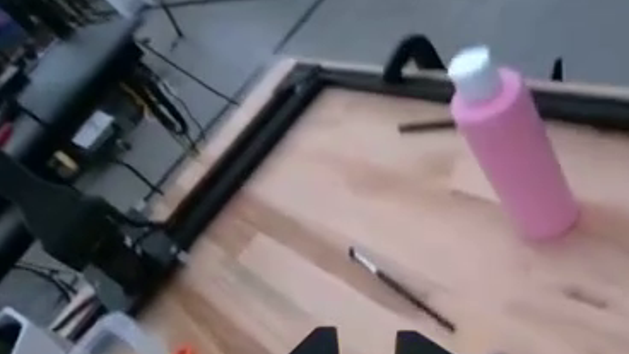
Depth estimate for the pink bottle, please. Answer in a sentence.
Answer: Seen from the camera, the pink bottle lies at a depth of 37.0 cm.
Would the pink bottle go between two walls 10 cm apart? (Y/N)
Answer: Y.
